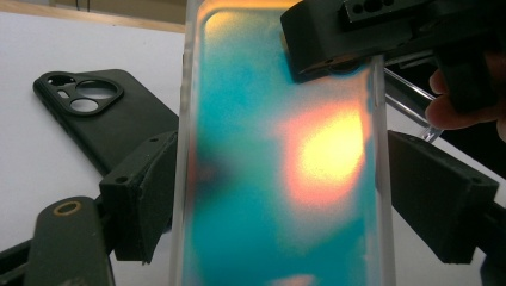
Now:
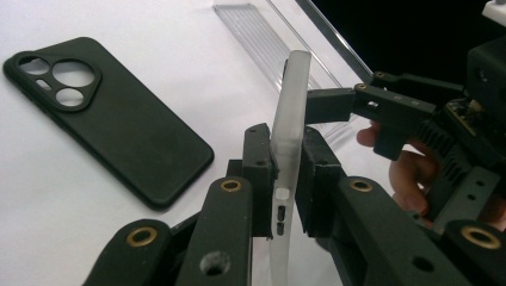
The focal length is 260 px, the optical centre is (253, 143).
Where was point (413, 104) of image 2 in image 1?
moved
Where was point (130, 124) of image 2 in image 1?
[140, 133]
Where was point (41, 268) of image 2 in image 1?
out of view
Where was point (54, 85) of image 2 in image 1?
[73, 95]
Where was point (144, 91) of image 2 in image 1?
[164, 109]
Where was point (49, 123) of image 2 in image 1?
[56, 128]
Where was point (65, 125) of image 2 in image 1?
[69, 127]
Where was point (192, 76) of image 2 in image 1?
hidden
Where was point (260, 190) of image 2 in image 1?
on the gripper
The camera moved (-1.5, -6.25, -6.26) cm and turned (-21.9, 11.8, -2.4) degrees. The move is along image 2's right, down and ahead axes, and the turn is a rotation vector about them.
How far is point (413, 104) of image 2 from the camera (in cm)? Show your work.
In image 1: it moved, so can't triangulate
Estimated depth ≈ 16.1 cm
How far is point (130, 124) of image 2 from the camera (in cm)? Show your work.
In image 1: (140, 133)
Lens distortion: small
Corrected for the turn = (140, 133) rotated by (21.9, -11.8, 2.4) degrees = (54, 10)
Disparity in y = 10 - 124 = -114 px
Pixels from centre = 10 - 143 = -133 px
Depth = (focal length · move down - pixels from centre · move ahead) / disparity = (260 · (-6.25) - (-133) · (-6.26)) / (-114) = (-1625 - 832.58) / (-114) = -2457.58 / (-114) = 21.6 cm
